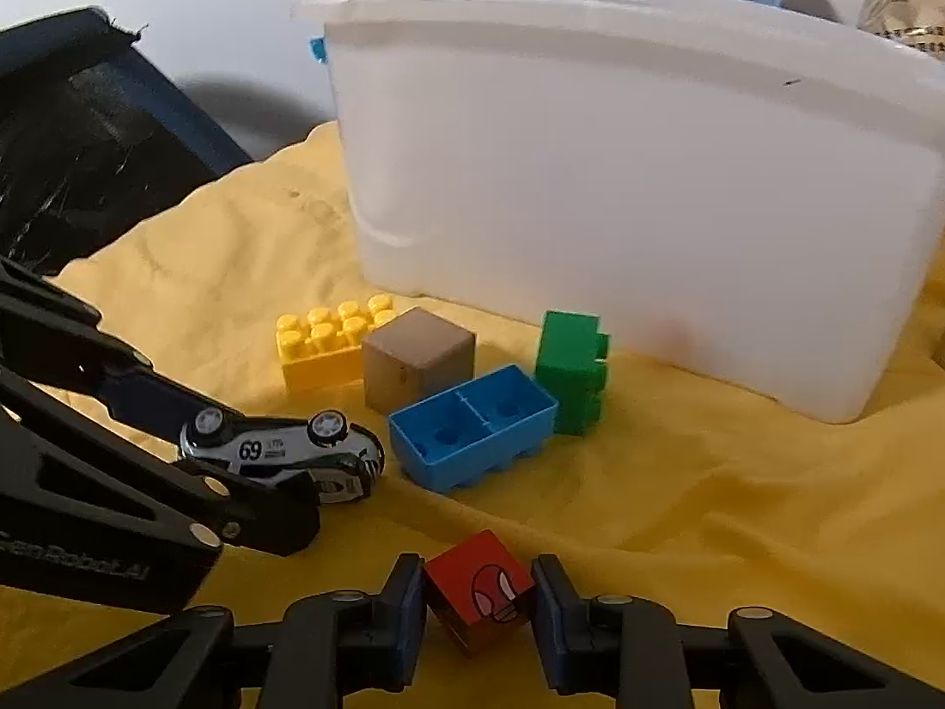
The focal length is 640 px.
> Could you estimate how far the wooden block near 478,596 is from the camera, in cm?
12.8
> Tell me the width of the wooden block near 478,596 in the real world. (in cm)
2.1
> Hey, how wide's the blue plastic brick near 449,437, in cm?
2.8
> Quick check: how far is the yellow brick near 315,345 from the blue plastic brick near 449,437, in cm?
7.1
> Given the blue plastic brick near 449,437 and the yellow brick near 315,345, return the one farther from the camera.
yellow brick
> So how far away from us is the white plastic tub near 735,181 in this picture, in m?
0.187
